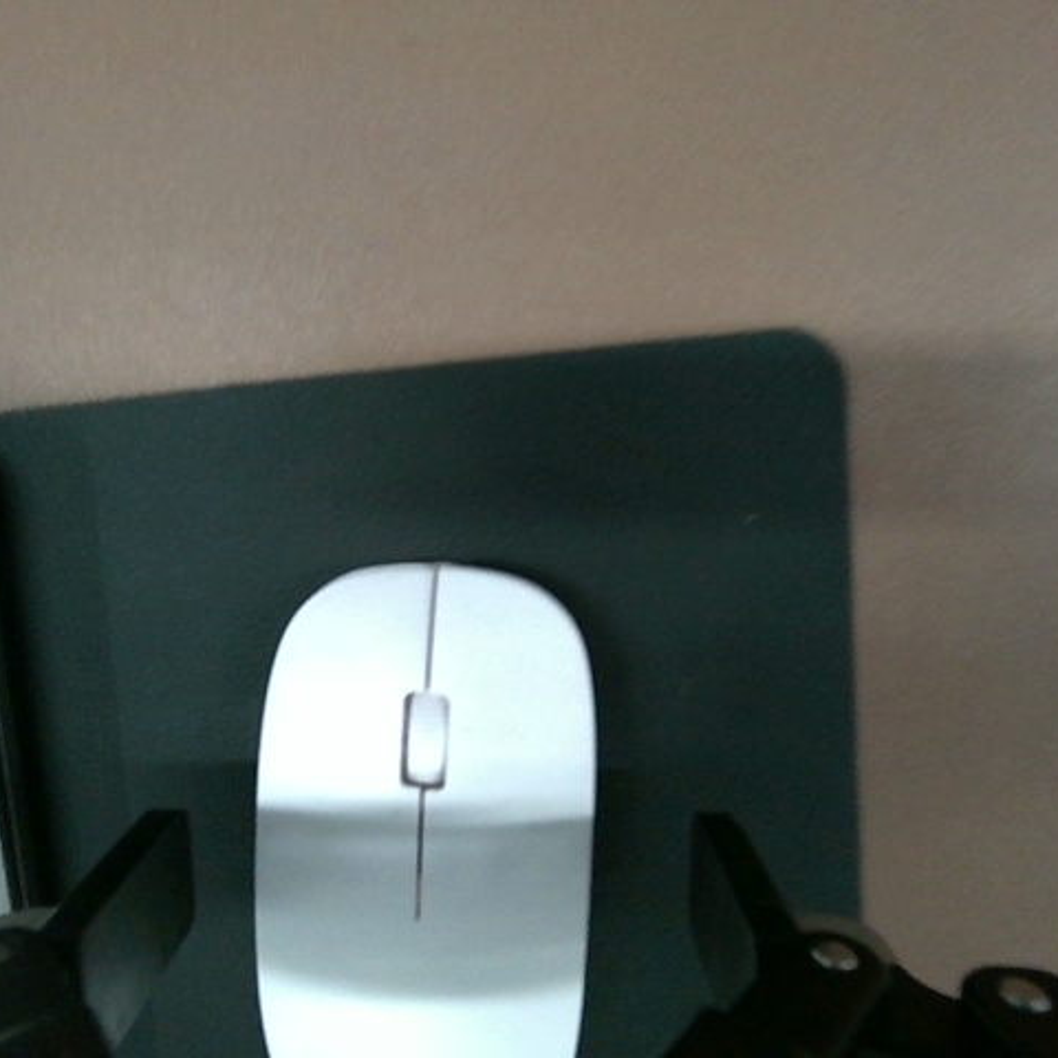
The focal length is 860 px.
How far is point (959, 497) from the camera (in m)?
0.153
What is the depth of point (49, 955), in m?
0.106
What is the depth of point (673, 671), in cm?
15.9
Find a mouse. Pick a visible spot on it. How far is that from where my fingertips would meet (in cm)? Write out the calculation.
Where the fingertips would meet: pixel (440, 861), depth ≈ 16.4 cm
Mouse: pixel (426, 743), depth ≈ 14.5 cm
Forward = object depth - fingertip depth = 14.5 - 16.4 = -1.9 cm
Right of the fingertips ≈ -0.1 cm
Down from the fingertips ≈ -2.7 cm
Straight-line distance = √(forward² + right² + down²) = √((-1.9)² + (-0.1)² + (-2.7)²) = 3.3 cm
